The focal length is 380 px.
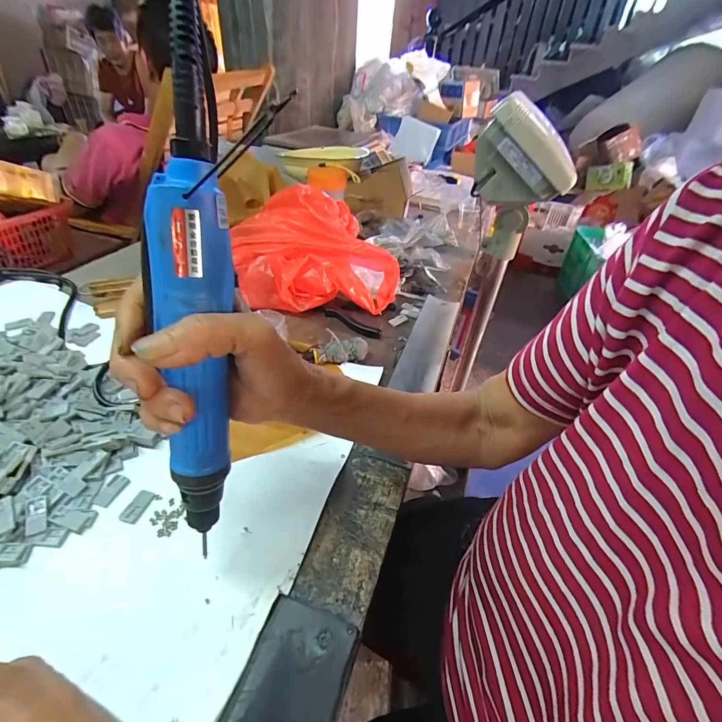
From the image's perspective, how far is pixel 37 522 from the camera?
30.1 cm

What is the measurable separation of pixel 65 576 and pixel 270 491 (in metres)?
0.153

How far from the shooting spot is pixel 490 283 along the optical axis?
2.656ft

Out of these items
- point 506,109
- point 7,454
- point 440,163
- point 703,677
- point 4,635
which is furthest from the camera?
point 440,163

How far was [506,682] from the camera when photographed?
24.9 centimetres

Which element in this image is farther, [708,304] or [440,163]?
[440,163]

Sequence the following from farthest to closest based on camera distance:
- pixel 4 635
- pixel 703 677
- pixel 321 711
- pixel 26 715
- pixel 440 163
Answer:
pixel 440 163 > pixel 4 635 > pixel 321 711 > pixel 26 715 > pixel 703 677

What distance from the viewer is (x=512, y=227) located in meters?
0.704

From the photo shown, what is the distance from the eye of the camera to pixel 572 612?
0.702 feet

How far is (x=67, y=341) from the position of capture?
493 millimetres

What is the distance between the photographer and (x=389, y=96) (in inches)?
51.68

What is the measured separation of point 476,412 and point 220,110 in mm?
1516

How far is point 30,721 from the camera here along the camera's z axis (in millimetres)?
176

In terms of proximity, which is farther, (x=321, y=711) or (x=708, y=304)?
(x=321, y=711)

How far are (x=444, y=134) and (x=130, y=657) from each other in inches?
59.09

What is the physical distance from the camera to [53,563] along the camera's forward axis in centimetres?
28.4

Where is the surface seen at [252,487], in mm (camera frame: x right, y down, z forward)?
(-94, 110, 334)

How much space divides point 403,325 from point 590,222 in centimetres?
232.5

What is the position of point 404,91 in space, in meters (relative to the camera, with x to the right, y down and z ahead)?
(0.145, -0.900, 1.285)

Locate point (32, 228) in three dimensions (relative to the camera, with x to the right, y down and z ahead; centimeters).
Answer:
(-72.0, -29.1, 84.5)

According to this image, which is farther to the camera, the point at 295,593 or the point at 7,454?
the point at 7,454

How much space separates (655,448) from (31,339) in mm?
631

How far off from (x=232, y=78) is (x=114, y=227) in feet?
2.122
